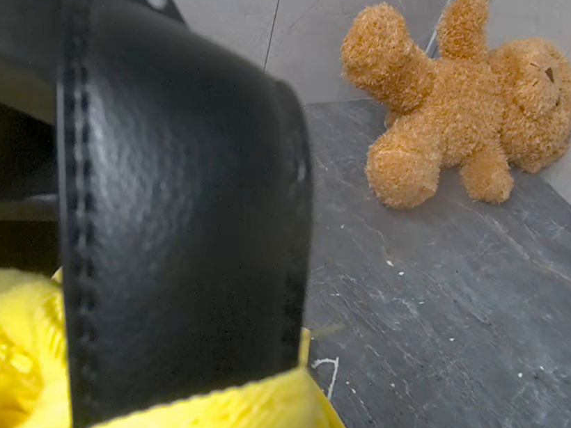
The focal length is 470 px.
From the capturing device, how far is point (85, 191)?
6.0 cm

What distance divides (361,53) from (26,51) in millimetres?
464

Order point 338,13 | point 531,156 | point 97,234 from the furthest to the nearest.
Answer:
point 338,13 → point 531,156 → point 97,234

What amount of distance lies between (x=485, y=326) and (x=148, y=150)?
447 mm

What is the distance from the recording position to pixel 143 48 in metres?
0.07

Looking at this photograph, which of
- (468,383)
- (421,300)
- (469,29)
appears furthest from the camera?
(469,29)

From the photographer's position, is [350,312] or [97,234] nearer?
[97,234]

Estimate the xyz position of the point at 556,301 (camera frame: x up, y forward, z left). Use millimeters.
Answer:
(-81, 492, -255)

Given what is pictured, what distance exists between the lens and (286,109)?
2.88 inches

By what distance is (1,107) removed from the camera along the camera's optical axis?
7.2cm

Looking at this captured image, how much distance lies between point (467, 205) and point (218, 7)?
374mm

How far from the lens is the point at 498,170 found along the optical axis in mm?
571

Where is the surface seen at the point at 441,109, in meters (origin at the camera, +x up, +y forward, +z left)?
(0.105, 0.559, -0.166)

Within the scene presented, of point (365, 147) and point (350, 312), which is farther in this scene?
point (365, 147)

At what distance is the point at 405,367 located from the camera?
1.303 feet

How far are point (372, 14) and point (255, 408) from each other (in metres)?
0.48

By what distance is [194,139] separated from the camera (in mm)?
65

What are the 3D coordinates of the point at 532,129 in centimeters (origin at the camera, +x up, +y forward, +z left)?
(8.5, 58.7, -27.1)

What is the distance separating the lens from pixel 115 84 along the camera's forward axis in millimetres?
62

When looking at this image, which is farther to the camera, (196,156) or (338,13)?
(338,13)

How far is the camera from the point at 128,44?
6.4cm

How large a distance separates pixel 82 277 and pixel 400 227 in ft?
1.58

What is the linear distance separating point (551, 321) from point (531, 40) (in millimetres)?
306
